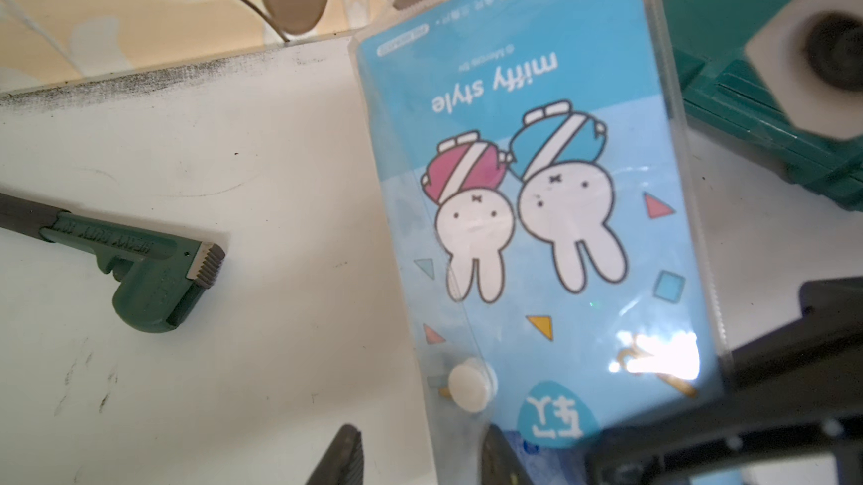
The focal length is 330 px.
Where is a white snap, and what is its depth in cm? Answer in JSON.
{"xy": [468, 385], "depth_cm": 10.0}
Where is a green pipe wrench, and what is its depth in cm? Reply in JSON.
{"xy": [151, 275], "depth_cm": 21.5}
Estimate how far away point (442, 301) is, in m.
0.106
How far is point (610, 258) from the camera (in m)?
0.090
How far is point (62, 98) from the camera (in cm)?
29.6
